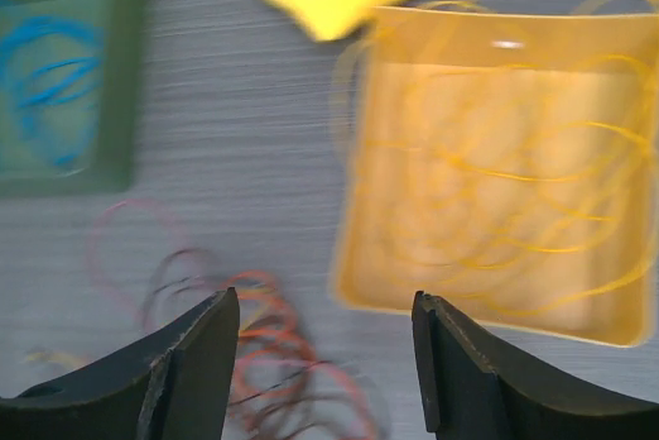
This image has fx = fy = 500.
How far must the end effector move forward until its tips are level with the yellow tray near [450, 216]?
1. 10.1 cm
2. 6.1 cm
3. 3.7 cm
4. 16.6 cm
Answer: 4.
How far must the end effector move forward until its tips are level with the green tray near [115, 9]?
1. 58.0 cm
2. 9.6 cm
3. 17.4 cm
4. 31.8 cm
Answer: 4.
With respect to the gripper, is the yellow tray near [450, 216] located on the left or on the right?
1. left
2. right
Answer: 2.
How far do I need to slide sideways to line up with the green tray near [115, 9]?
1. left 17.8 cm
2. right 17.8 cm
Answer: 1.
